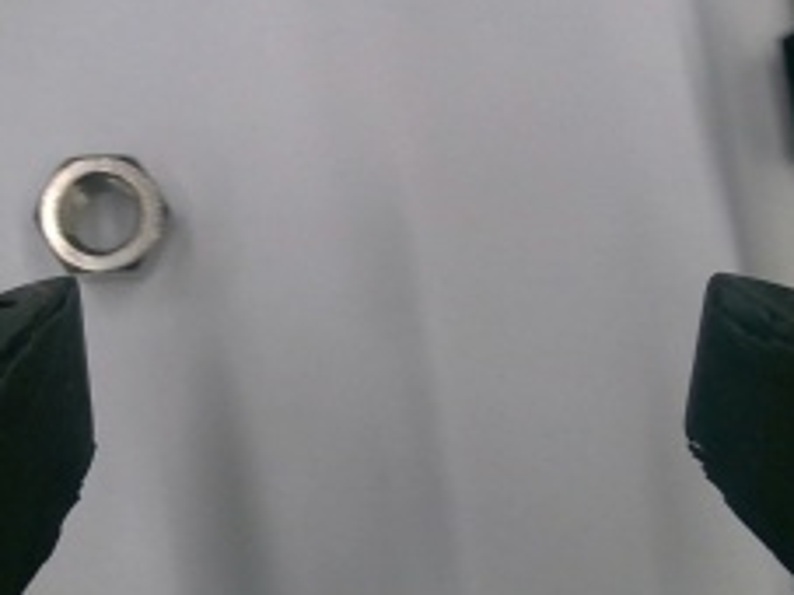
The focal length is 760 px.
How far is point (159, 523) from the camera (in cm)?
13.8
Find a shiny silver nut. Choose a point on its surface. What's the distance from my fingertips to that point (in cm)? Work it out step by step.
Where the fingertips would meet: pixel (380, 310), depth ≈ 11.2 cm
Shiny silver nut: pixel (103, 208), depth ≈ 14.4 cm
Forward = object depth - fingertip depth = 14.4 - 11.2 = 3.2 cm
Right of the fingertips ≈ -5.0 cm
Down from the fingertips ≈ -1.7 cm
Distance = sqrt(forward^2 + right^2 + down^2) = sqrt(3.2^2 + (-5.0)^2 + (-1.7)^2) = 6.2 cm
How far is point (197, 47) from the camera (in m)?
0.149
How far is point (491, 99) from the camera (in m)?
0.154
